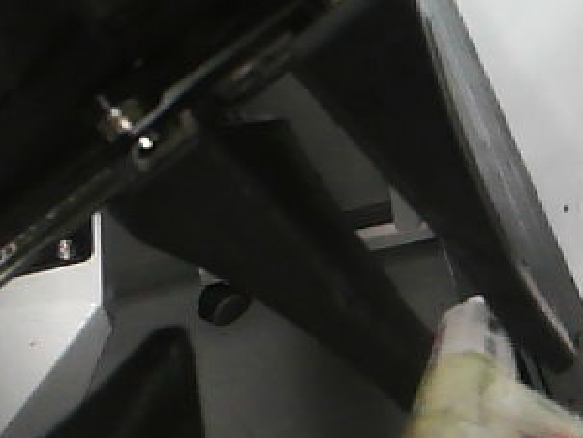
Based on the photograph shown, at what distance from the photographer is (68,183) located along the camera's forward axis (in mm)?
167

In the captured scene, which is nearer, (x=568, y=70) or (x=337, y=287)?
(x=337, y=287)

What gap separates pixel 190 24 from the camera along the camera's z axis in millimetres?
155

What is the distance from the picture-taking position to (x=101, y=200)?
16.5 centimetres

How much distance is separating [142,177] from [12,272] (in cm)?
3.5

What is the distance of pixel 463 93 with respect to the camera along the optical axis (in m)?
0.35

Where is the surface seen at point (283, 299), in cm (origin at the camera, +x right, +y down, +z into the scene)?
(-0.1, 1.3, 16.3)

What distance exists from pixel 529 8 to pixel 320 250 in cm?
20.6

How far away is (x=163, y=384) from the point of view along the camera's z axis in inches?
3.92

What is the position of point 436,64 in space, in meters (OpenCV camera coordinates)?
(0.024, -0.025, 0.152)

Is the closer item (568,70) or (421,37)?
(421,37)

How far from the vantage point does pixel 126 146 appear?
158 mm

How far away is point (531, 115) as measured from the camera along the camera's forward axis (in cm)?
31.6

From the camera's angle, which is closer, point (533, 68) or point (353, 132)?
point (353, 132)

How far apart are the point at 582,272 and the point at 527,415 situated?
0.566ft

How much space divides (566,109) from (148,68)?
0.19 meters

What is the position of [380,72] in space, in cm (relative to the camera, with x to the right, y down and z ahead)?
(1.4, -2.3, 14.9)

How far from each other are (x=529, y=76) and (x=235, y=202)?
193 millimetres

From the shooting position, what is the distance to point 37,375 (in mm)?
434

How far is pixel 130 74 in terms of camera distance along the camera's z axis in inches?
6.18
